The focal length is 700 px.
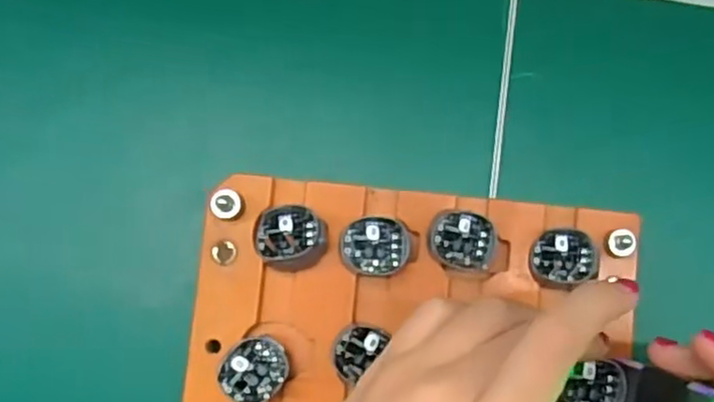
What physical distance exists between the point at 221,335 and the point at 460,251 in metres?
0.107

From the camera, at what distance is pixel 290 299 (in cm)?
30.8

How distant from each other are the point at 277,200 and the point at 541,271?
4.66 inches

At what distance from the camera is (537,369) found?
0.647 ft

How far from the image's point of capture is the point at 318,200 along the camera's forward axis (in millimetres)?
313

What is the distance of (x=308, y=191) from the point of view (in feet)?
1.031

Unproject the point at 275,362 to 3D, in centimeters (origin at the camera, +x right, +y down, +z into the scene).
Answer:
(-3.3, 6.8, 29.9)

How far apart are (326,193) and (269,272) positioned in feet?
0.138

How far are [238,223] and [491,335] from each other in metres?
0.132

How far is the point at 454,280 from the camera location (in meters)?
0.304

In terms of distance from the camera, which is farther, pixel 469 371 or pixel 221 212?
pixel 221 212

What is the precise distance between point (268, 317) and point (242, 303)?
1.3cm

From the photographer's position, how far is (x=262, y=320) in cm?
30.8

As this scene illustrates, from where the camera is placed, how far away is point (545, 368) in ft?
0.644

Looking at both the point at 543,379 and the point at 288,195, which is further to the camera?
the point at 288,195

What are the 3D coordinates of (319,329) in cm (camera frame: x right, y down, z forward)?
(-1.6, 5.6, 30.5)

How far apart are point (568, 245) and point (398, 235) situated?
74 mm

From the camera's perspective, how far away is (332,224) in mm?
308

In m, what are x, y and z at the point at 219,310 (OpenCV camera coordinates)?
(-0.058, 0.047, 0.309)

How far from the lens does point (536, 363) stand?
0.198 m

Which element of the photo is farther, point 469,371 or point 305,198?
point 305,198
